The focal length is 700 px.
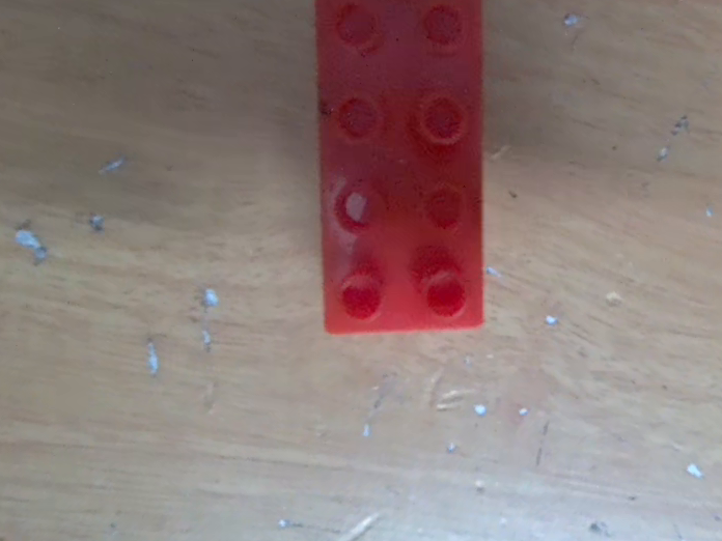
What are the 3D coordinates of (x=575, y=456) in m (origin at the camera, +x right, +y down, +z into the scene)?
(0.053, 0.042, 0.165)

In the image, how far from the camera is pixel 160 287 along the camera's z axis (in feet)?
0.542

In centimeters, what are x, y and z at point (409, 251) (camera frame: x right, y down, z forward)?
(1.1, -0.4, 14.0)

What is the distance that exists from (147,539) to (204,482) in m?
0.017

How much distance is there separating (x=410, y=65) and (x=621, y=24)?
53 millimetres

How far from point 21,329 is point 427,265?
0.294 feet

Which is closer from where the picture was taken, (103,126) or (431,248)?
(431,248)

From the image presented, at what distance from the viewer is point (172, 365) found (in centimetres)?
16.8

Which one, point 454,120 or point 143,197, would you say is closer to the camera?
point 454,120

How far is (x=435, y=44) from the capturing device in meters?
0.129

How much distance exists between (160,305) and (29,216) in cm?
3.1

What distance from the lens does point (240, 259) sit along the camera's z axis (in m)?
0.163

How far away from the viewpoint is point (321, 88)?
0.447 feet

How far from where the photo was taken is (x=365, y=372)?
165 millimetres

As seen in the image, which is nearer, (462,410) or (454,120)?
(454,120)

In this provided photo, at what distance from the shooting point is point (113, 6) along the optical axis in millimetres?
155

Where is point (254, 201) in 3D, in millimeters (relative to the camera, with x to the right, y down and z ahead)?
(-21, -15, 160)

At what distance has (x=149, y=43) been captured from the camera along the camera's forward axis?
0.511 feet

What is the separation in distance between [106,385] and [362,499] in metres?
0.061

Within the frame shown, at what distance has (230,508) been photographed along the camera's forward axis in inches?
6.81

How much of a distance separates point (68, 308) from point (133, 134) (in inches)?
1.49
